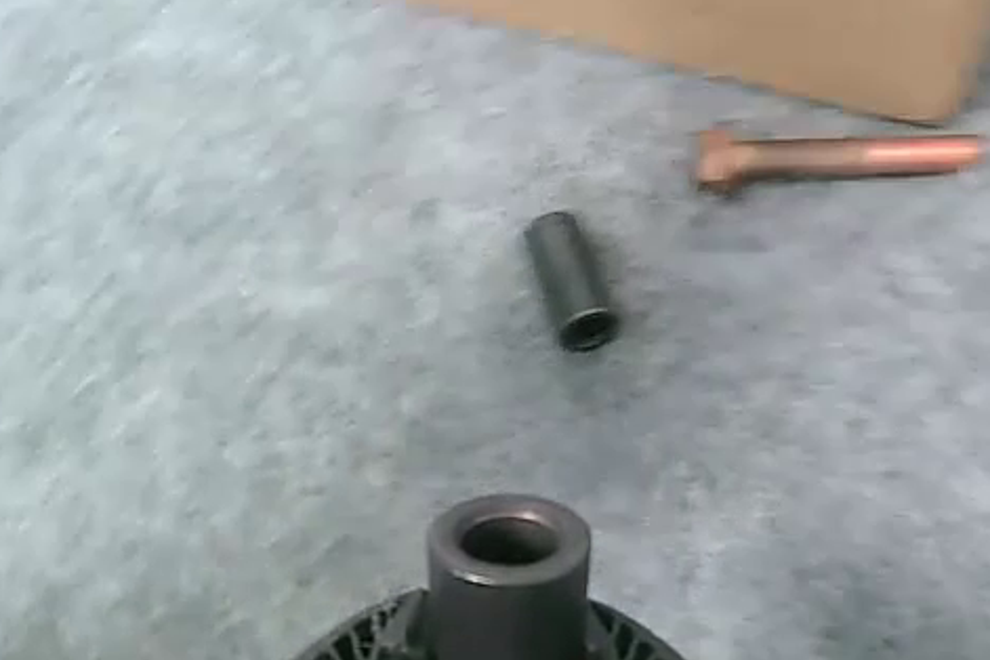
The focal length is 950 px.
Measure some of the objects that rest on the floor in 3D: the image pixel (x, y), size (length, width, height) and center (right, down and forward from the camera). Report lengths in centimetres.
1. copper bolt: [726, 162]; [7.1, 1.4, 1.6]; [9.0, -4.2, 25.6] cm

